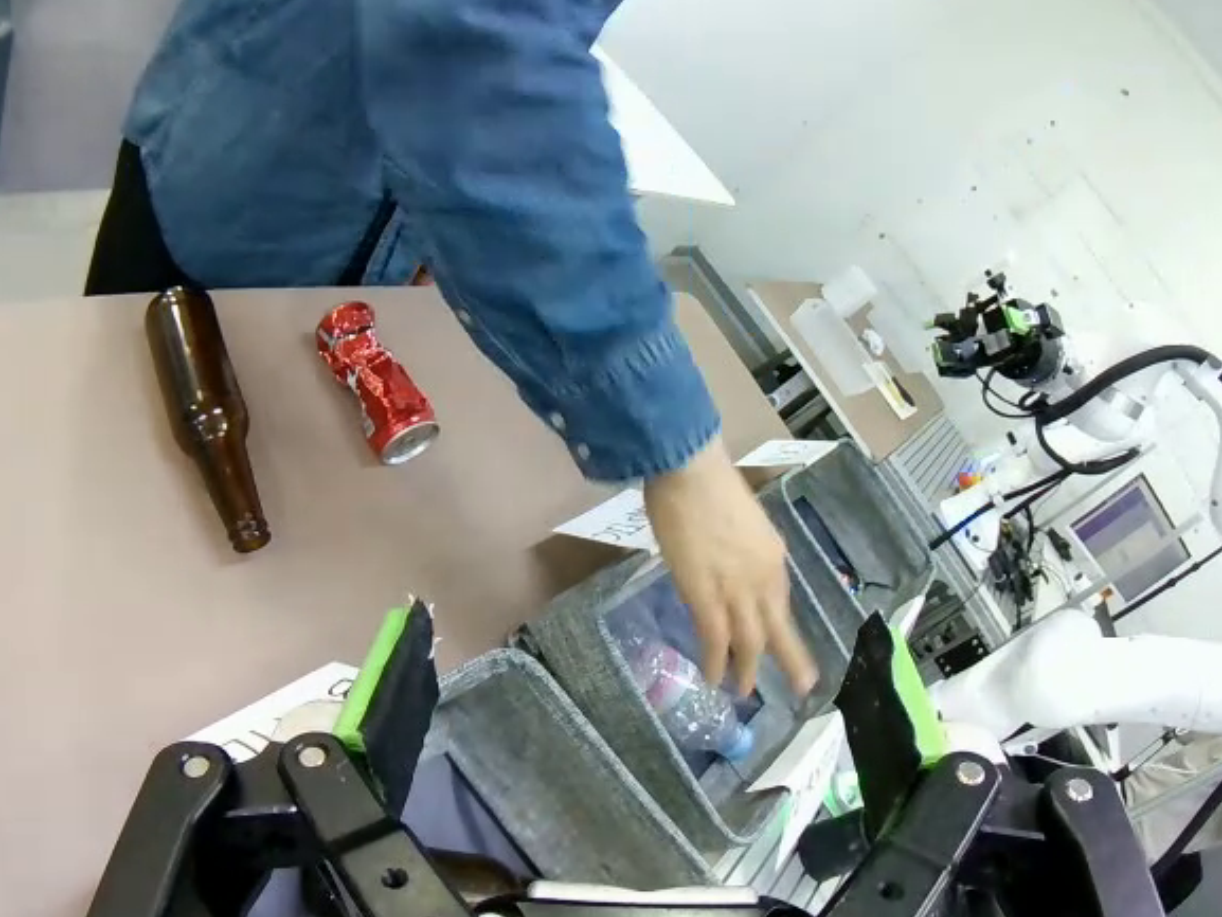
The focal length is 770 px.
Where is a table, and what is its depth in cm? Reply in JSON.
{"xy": [56, 562], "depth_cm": 37.3}
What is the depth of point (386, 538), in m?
0.555
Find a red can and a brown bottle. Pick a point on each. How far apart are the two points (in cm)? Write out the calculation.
Red can: pixel (378, 378), depth: about 58.7 cm
Brown bottle: pixel (206, 424), depth: about 45.5 cm
Offset across the image: about 9.1 cm
Depth offset = 58.7 - 45.5 = 13.2 cm
Total distance = sqrt(offset across the image^2 + depth offset^2) = sqrt(9.1^2 + 13.2^2) = 16.0 cm
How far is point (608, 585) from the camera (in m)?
0.526
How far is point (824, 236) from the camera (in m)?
3.548
